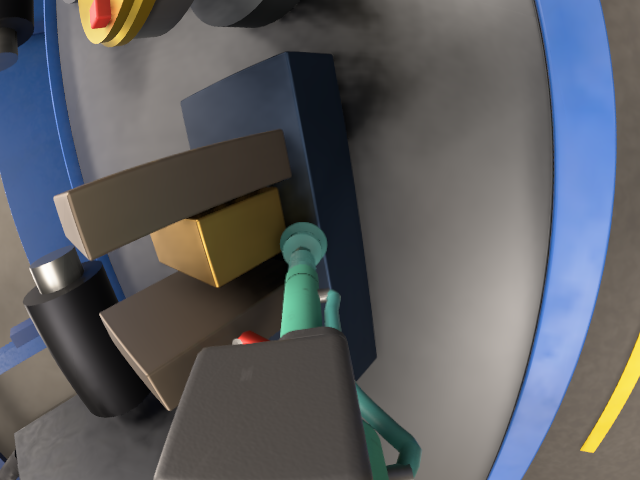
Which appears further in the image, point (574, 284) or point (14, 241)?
point (14, 241)

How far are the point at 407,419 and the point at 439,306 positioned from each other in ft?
0.561

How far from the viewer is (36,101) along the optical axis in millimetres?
873

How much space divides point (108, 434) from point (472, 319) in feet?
2.273

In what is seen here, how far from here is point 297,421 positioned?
0.043 m

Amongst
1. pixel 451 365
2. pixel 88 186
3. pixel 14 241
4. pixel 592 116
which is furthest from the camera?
pixel 14 241

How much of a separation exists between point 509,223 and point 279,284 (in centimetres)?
16.0

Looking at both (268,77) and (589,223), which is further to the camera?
(268,77)

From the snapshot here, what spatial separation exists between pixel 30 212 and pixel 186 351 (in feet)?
4.344

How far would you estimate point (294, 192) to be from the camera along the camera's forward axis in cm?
22.5

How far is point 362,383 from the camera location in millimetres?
348

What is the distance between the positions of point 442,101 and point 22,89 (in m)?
1.494

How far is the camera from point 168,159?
0.492 ft

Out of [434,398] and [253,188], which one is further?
[434,398]

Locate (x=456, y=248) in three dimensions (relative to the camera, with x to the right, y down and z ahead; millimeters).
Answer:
(96, 6, 216)

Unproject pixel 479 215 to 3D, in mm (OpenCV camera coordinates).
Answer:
(104, -16, 196)

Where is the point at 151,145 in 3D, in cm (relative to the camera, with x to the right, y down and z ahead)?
(-27.0, -15.1, 46.1)

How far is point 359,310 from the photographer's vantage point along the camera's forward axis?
10.79 inches

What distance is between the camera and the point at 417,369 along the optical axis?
284mm

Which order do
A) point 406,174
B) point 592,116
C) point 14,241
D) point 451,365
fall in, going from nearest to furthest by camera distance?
1. point 592,116
2. point 406,174
3. point 451,365
4. point 14,241

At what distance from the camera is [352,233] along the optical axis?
25.4 centimetres

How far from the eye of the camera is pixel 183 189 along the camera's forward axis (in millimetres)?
159

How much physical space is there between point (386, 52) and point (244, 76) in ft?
0.331
